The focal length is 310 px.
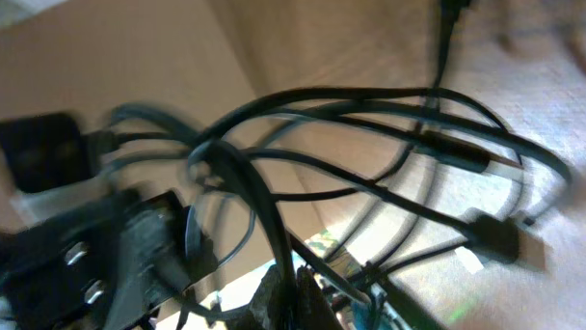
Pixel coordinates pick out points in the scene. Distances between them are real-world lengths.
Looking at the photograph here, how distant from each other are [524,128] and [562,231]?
0.052m

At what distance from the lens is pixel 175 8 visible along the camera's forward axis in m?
0.756

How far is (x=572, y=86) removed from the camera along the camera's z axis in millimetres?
108

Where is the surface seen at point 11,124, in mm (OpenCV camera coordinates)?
(-148, -21, 163)

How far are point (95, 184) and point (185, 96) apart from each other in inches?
25.60

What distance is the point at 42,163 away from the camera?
0.565 feet

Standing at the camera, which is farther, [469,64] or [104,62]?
[104,62]

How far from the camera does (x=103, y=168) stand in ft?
0.637

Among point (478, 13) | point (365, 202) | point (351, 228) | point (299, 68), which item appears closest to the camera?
point (478, 13)

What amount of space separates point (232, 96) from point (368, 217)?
0.529 metres

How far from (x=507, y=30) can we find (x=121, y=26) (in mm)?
837

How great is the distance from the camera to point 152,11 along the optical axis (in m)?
0.747

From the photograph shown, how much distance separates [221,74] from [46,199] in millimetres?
680

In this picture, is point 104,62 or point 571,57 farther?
point 104,62

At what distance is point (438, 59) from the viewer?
16.1 cm

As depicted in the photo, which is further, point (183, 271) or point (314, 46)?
point (314, 46)

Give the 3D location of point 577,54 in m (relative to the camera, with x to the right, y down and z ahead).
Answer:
(0.094, -0.036, 0.102)

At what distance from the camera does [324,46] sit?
0.285 meters

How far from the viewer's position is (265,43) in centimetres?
47.4

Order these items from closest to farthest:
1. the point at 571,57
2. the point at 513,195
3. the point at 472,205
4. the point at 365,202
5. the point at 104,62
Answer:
the point at 571,57 < the point at 513,195 < the point at 472,205 < the point at 365,202 < the point at 104,62

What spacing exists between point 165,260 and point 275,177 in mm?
724

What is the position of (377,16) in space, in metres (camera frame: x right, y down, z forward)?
(0.052, -0.090, 0.191)

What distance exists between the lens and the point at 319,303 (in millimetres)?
68
